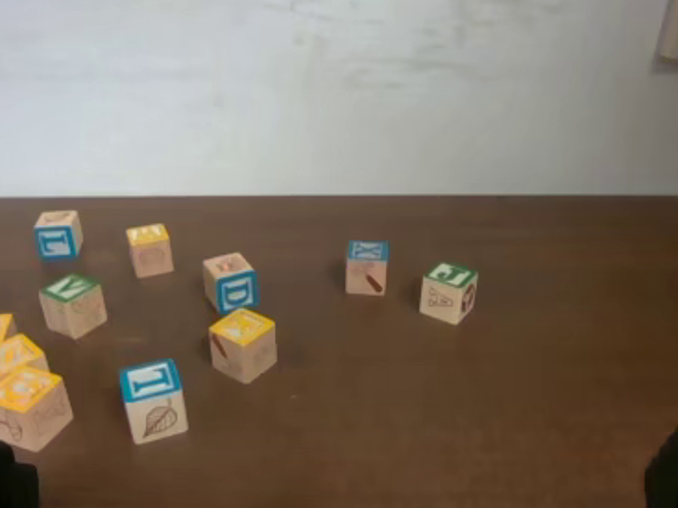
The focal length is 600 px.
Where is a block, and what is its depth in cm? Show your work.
Location: (154, 392)
Edges: (145, 364), (163, 436)
Size in the image = sqrt((163 - 145)^2 + (436 - 364)^2) = 74 px
Actual size: about 4.0 cm
Distance = focal length * actual size / size in the image = 600 * 4.0 / 74 = 32.4 cm
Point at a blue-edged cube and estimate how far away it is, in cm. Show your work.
Location: (58, 224)
Edges: (58, 211), (58, 259)
Size in the image = 259 - 211 = 48 px
Actual size: about 4.1 cm
Distance = focal length * actual size / size in the image = 600 * 4.1 / 48 = 51.2 cm
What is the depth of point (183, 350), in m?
0.401
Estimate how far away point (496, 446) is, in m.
0.327
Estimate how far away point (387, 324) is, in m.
0.427
